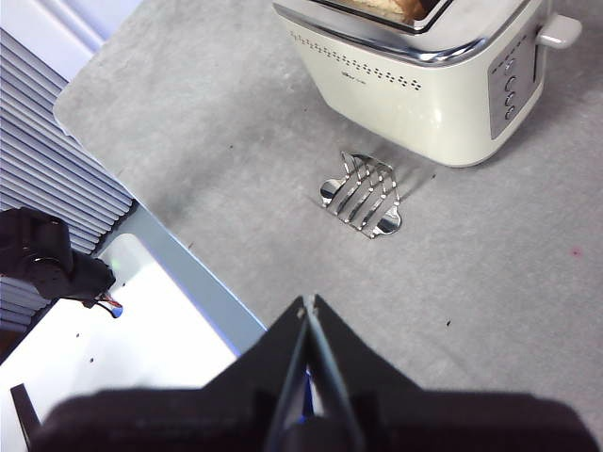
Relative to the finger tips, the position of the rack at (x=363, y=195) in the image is higher.
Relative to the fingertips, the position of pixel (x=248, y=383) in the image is lower.
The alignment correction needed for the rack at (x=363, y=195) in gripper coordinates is 6.4 cm to the right and 7.7 cm down.
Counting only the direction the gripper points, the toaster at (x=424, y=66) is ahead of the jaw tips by 24.7 cm.
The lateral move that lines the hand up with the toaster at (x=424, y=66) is 8.9 cm to the right.
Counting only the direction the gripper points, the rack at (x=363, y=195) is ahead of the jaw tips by 37.5 cm.
